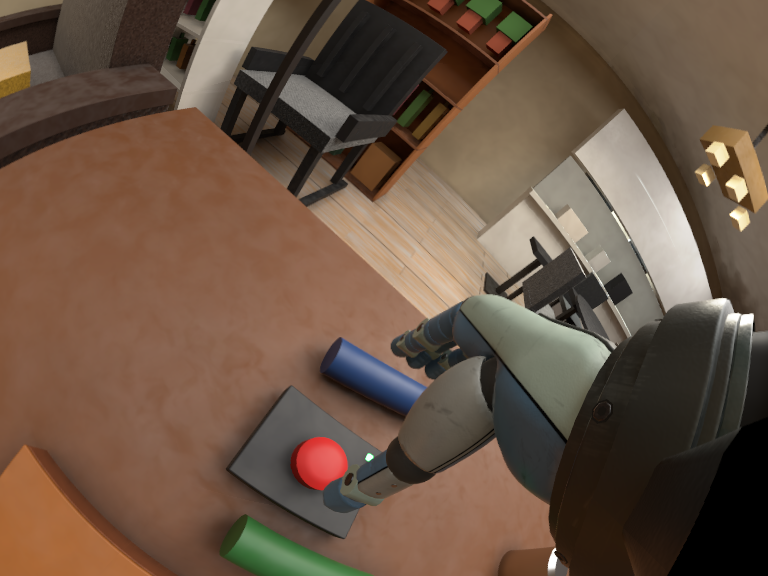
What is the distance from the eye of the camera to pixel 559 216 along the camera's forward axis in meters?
2.829

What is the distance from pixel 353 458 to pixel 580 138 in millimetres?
4538

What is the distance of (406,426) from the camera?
81 mm

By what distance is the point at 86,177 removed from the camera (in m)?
0.226

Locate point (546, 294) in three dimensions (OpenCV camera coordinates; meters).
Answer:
(1.185, 0.047, 1.883)

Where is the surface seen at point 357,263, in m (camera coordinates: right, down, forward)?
(-0.044, -0.041, 0.483)

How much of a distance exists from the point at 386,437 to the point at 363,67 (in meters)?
1.989

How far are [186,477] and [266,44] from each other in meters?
3.698

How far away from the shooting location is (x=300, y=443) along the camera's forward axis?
0.784ft

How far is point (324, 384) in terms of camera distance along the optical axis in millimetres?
322

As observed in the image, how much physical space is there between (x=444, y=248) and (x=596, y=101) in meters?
3.227

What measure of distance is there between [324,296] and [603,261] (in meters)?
3.707

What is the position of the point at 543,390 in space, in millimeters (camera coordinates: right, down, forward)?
(33, 21, 52)

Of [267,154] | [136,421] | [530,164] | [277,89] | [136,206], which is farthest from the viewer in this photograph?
[530,164]

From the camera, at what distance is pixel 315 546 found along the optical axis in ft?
0.652

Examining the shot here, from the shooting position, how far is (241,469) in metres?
0.193

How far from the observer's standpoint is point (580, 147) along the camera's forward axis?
248.5 cm

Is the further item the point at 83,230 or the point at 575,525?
the point at 83,230

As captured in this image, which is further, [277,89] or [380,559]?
[277,89]

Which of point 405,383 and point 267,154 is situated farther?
point 267,154

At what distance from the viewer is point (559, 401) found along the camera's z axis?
4.7cm

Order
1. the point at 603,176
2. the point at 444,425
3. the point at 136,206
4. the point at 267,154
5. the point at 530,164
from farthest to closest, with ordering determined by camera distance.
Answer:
the point at 530,164, the point at 603,176, the point at 267,154, the point at 136,206, the point at 444,425

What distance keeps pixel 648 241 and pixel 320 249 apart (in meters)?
4.137
